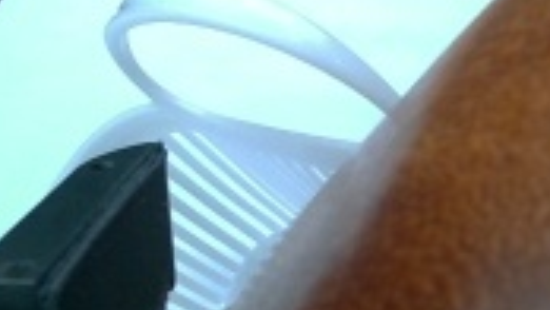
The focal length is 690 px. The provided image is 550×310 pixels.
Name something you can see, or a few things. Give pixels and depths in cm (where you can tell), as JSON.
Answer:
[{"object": "hairbrush", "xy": [542, 232]}, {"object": "basket", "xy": [210, 232], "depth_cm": 24.2}]

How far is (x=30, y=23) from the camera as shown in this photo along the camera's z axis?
48.6 cm

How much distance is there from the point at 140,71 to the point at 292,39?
7.3 cm

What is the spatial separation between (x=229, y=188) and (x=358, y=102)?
0.094 metres

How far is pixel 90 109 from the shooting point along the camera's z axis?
396mm

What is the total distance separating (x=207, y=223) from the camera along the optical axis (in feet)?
0.786

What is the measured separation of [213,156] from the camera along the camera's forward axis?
0.216m

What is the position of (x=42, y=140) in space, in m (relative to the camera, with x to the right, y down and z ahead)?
(-0.129, -0.008, 0.404)

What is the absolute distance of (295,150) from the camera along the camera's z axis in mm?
174

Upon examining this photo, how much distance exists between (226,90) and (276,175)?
0.510ft

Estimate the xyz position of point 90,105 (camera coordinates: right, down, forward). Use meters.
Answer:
(-0.101, -0.027, 0.398)

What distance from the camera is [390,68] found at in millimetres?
300

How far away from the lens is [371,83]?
131 millimetres

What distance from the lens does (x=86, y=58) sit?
0.428 metres
